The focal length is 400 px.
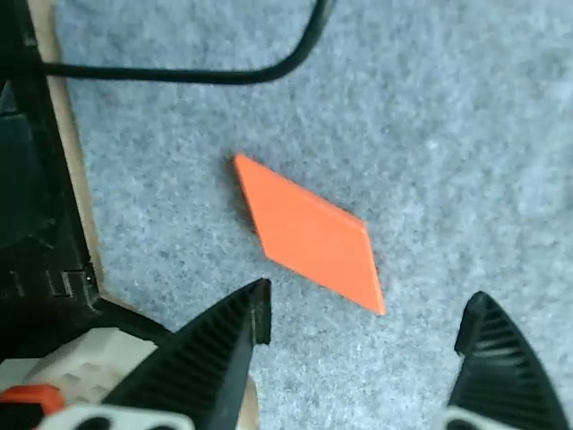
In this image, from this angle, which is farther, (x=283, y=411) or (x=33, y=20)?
(x=283, y=411)

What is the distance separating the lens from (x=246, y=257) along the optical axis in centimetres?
13.9

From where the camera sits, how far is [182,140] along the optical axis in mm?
124

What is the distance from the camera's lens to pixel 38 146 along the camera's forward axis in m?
0.123

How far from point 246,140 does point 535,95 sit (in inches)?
3.44

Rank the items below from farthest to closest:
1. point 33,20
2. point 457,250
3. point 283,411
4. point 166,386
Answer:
point 283,411 → point 457,250 → point 33,20 → point 166,386

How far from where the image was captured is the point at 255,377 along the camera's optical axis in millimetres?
156

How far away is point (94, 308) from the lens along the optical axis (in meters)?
0.142

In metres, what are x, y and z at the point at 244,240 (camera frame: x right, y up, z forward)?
(-0.018, -0.009, 0.136)

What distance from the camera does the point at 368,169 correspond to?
128 mm

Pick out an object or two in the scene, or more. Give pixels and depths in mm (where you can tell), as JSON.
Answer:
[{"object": "orange parallelogram", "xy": [309, 236], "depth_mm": 127}, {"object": "black cable", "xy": [180, 73]}]

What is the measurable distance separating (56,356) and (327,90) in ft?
0.414

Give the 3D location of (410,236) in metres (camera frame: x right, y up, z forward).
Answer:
(0.038, -0.007, 0.136)

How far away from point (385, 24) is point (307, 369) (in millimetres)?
122

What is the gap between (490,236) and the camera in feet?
0.449

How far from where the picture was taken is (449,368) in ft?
0.515

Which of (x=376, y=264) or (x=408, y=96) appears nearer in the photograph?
(x=408, y=96)

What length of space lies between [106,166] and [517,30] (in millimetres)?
128
